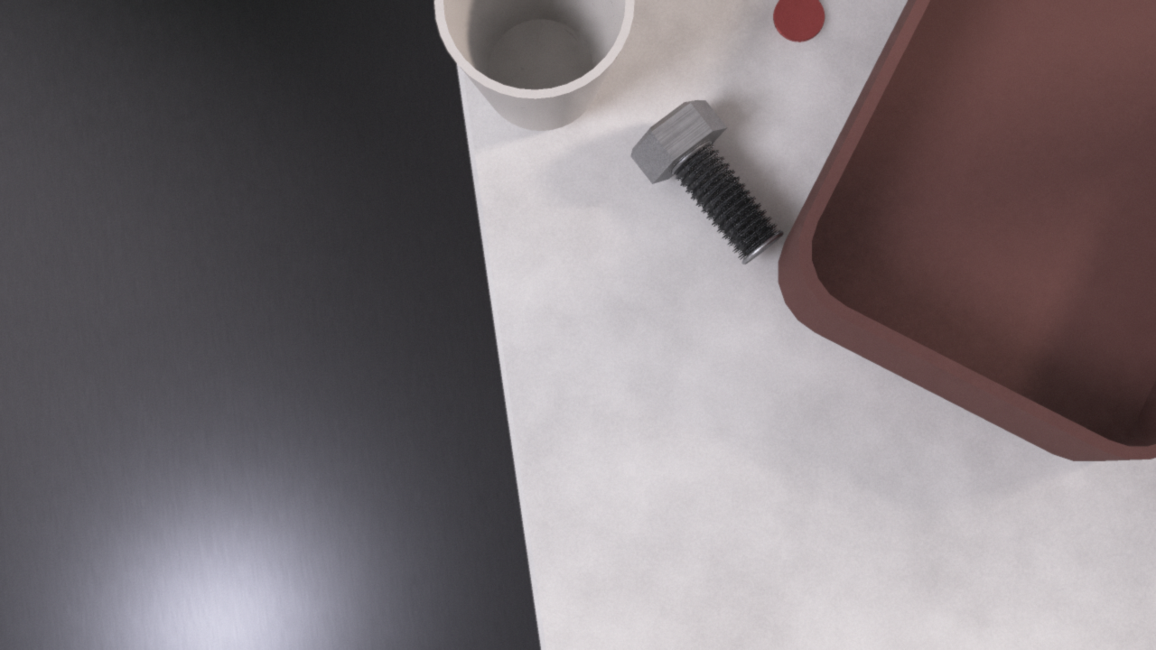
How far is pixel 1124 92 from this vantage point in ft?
1.687

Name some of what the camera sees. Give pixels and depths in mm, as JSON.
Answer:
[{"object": "bolt", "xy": [704, 175], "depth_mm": 493}]

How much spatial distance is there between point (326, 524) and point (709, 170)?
91.4 cm

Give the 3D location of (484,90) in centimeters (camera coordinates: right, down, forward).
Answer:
(-3.2, -8.1, 45.6)

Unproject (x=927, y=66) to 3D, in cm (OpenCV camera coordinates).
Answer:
(13.6, -10.1, 51.6)

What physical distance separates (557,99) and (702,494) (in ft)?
0.524

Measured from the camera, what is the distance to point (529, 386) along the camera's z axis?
506 mm

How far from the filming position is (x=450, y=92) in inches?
53.81

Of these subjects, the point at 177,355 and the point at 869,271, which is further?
the point at 177,355

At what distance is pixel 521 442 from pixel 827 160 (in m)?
0.159

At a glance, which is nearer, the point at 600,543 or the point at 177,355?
the point at 600,543

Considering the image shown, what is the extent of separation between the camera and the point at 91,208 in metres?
1.353

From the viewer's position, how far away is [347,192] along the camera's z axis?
1.355 metres

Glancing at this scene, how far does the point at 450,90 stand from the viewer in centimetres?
136.7

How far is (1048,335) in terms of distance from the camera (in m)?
0.503

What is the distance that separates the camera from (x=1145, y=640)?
494mm

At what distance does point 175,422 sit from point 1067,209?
3.347 ft
